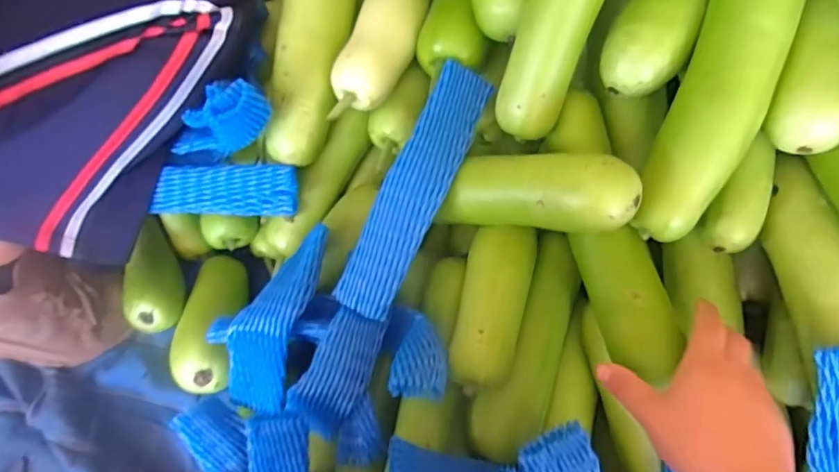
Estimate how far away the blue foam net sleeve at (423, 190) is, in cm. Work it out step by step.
Edges: (473, 70), (354, 310)
Actual size ≈ 23.3 cm
Size in the image = sqrt((473 - 354)^2 + (310 - 70)^2) = 268 px
Focal length ≈ 530 px
Depth = focal length * actual size / size in the image = 530 * 23.3 / 268 = 46.1 cm
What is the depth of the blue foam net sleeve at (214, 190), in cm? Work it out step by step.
Edges: (154, 189), (298, 192)
Actual size ≈ 14.3 cm
Size in the image = sqrt((298 - 154)^2 + (192 - 189)^2) = 144 px
Depth = focal length * actual size / size in the image = 530 * 14.3 / 144 = 52.6 cm
